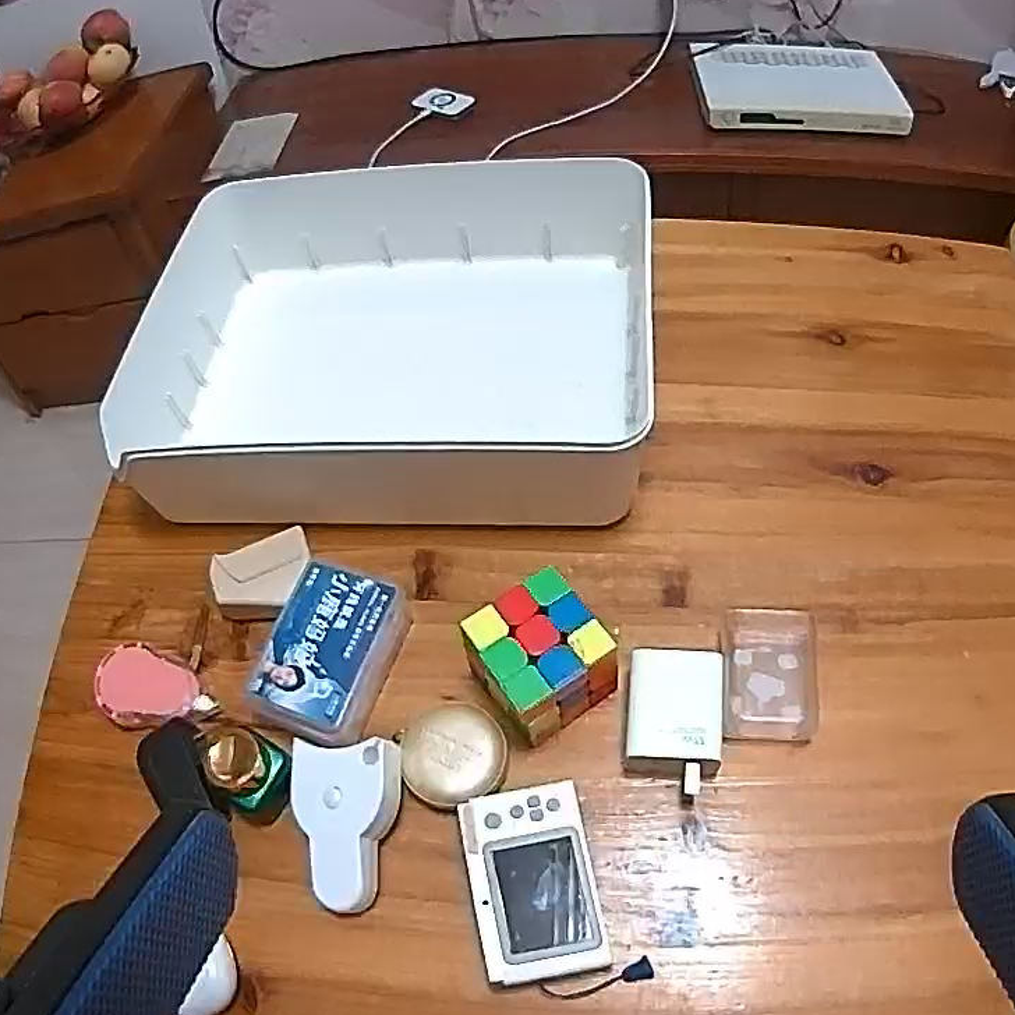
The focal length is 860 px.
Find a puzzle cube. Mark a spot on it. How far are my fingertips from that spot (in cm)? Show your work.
Where the fingertips would meet: at (605, 792), depth ≈ 12.9 cm
Puzzle cube: at (541, 651), depth ≈ 37.2 cm
Ahead = object depth - fingertip depth = 37.2 - 12.9 = 24.3 cm
Right of the fingertips ≈ -2.6 cm
Down from the fingertips ≈ 0.5 cm
Straight-line distance = √(ahead² + right² + down²) = √(24.3² + (-2.6)² + 0.5²) = 24.4 cm
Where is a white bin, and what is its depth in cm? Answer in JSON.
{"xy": [417, 342], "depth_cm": 53.5}
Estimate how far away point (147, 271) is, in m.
1.093
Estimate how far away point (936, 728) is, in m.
0.402
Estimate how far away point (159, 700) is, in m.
0.399
